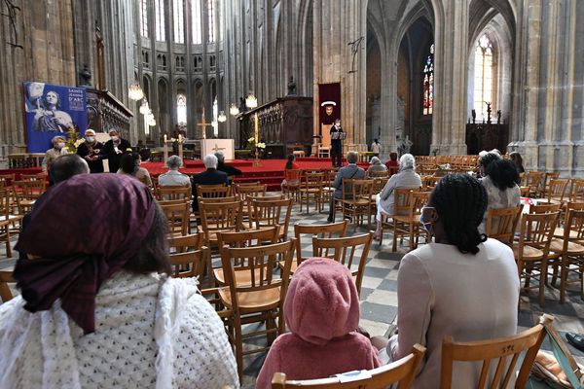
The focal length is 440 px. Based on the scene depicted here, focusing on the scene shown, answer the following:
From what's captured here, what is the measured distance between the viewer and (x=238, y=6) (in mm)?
37938

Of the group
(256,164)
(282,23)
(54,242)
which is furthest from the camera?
(282,23)

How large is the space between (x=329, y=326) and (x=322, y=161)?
16326 mm

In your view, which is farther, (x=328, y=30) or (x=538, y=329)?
(x=328, y=30)

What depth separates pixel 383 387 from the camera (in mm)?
1298

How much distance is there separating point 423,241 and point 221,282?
16.0 feet

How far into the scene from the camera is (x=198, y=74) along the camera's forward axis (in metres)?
46.8

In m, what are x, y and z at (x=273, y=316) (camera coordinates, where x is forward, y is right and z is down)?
(3.36, -0.14, 0.93)

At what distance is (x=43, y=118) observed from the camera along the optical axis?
45.1ft

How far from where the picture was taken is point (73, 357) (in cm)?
111

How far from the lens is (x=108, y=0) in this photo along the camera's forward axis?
1043 inches

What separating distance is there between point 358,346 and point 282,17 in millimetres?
27905

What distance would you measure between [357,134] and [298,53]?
8.86 meters

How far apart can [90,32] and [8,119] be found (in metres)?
7.27

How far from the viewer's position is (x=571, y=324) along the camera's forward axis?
387 cm

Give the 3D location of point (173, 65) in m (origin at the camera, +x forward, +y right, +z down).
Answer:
(45.59, -12.24, -13.35)

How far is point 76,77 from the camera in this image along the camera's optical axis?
60.2 ft

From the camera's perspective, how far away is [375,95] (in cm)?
3209

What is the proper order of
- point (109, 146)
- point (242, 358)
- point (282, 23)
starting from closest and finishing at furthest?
point (242, 358) → point (109, 146) → point (282, 23)

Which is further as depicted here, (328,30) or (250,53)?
(250,53)

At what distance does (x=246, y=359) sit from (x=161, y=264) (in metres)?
2.30

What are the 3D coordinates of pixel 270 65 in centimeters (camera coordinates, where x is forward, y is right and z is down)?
(3056, -152, -895)
